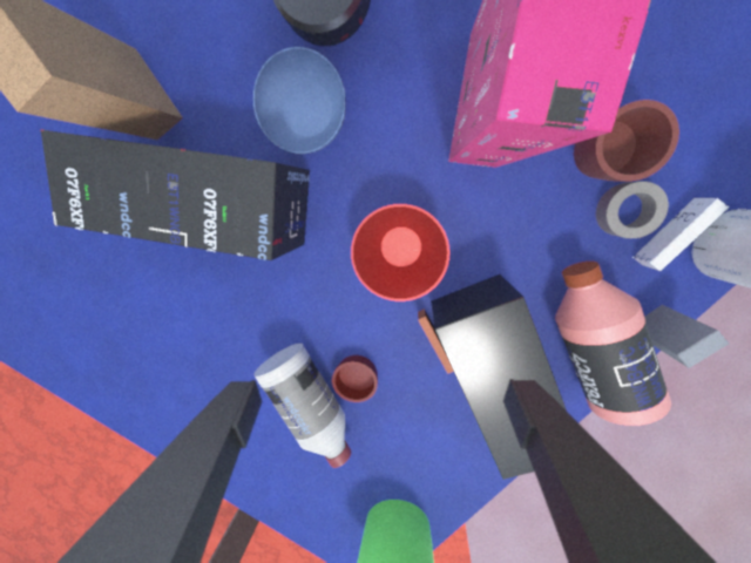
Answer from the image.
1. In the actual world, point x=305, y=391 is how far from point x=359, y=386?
about 8 cm
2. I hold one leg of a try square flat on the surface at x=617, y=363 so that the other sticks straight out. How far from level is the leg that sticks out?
about 76 deg
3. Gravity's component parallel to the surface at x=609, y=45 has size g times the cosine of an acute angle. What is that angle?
about 90 deg
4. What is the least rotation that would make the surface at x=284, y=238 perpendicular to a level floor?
about 0 deg
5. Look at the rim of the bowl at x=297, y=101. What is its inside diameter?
about 9 cm
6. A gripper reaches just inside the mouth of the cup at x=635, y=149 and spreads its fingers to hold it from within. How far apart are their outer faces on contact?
about 5 cm
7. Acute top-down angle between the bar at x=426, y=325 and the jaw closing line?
about 62 deg
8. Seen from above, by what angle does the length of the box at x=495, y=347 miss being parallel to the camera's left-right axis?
about 65 deg
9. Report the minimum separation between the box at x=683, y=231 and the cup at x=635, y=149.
about 7 cm
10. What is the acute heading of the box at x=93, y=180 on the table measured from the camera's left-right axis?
about 8 deg
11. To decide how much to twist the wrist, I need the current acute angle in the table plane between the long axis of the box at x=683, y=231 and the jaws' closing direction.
about 54 deg
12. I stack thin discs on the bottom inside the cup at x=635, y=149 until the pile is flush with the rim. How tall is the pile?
about 4 cm
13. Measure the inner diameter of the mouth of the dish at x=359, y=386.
about 5 cm
